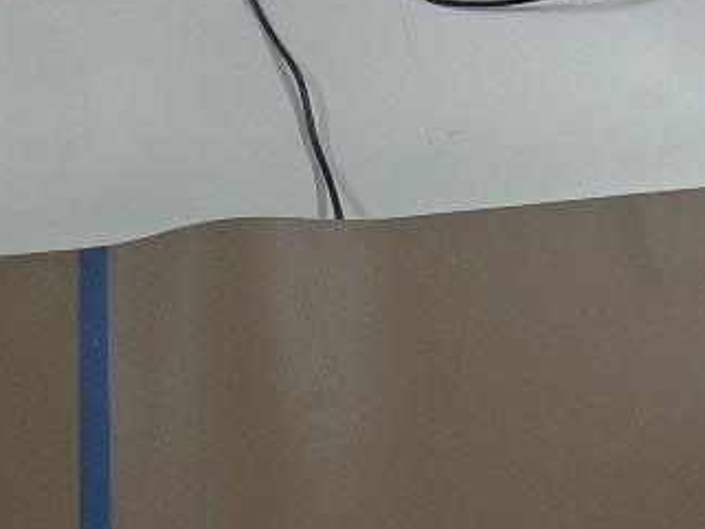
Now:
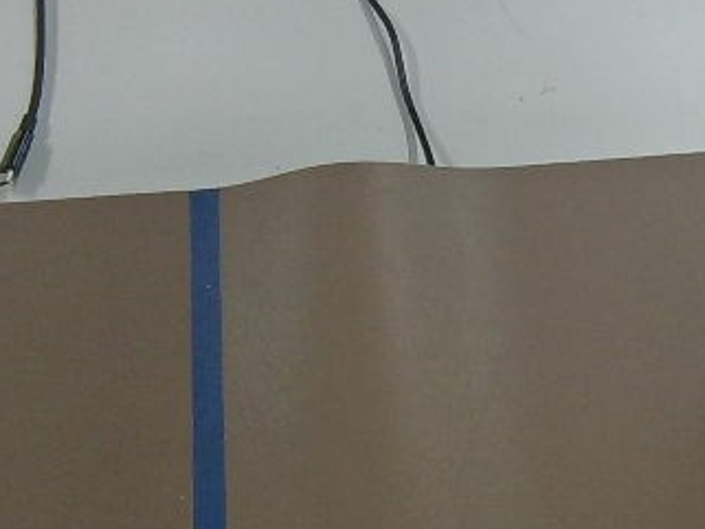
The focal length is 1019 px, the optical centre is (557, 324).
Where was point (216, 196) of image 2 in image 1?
[105, 254]
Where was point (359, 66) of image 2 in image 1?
[268, 113]
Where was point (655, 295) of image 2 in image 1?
[539, 341]
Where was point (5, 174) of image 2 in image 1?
out of view
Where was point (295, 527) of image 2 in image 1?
out of view
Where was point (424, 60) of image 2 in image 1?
[334, 105]
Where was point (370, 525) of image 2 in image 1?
out of view
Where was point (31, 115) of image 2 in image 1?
out of view
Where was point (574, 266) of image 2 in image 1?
[459, 315]
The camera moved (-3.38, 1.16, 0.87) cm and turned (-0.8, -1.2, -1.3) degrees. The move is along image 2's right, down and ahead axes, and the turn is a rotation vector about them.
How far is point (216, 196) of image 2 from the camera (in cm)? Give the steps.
Same point in image 1: (105, 254)
Lens distortion: small
Corrected for the turn = (105, 254) rotated by (0.8, 1.2, 1.3) degrees = (132, 230)
Disparity in x = 132 - 216 = -84 px
Pixels from centre = 132 - 557 = -425 px
Depth = (focal length * move right - pixels from centre * move ahead) / disparity = (1019 * (-3.38) - (-425) * 0.87) / (-84) = (-3444.22 - (-369.75)) / (-84) = -3074.47 / (-84) = 36.6 cm
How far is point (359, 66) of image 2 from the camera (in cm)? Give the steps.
Same point in image 1: (268, 113)
Lens distortion: small
Corrected for the turn = (268, 113) rotated by (0.8, 1.2, 1.3) degrees = (295, 93)
Disparity in x = 295 - 359 = -64 px
Pixels from centre = 295 - 557 = -262 px
Depth = (focal length * move right - pixels from centre * move ahead) / disparity = (1019 * (-3.38) - (-262) * 0.87) / (-64) = (-3444.22 - (-227.94)) / (-64) = -3216.28 / (-64) = 50.3 cm
